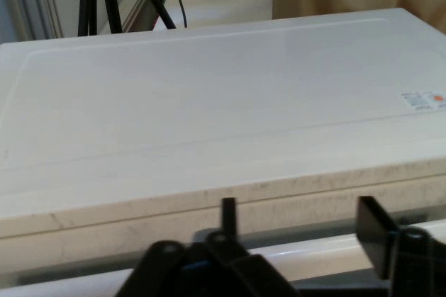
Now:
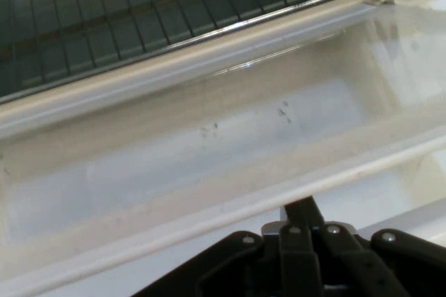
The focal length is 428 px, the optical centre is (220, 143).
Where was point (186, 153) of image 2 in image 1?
out of view
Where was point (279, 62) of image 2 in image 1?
out of view
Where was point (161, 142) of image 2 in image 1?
out of view
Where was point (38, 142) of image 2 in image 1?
out of view
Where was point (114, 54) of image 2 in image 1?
out of view
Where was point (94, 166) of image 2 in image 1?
out of view
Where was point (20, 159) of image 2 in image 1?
out of view
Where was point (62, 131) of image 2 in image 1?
out of view
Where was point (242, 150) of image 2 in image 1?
out of view
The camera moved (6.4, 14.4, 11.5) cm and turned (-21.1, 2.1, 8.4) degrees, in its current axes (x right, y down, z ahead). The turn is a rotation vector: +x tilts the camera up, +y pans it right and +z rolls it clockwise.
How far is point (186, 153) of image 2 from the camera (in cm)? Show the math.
Same point in image 1: out of view, so can't triangulate
Depth ≈ 36.7 cm
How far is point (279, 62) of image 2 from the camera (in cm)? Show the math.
Same point in image 1: out of view, so can't triangulate
Depth ≈ 41.0 cm
